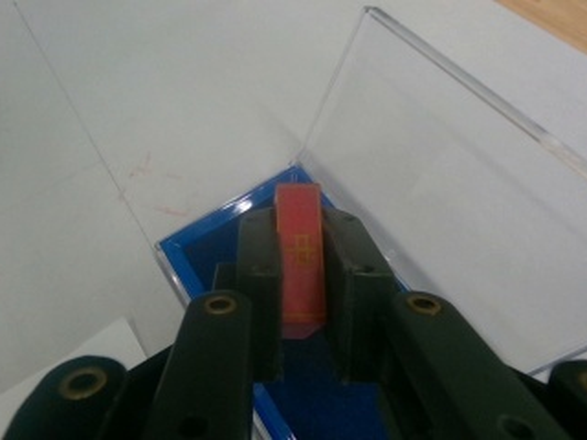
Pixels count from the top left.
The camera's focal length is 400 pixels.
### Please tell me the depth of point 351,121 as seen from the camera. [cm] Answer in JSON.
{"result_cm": 24.6}

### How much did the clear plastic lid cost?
The photo can't tell me what the clear plastic lid cost.

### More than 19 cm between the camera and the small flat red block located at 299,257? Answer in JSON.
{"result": false}

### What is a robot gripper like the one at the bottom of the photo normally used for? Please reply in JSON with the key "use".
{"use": "grasping and moving objects"}

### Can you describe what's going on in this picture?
A dark gripper holds a small red block with yellow markings above an open blue-lined box with a clear lid, on a pale surface.

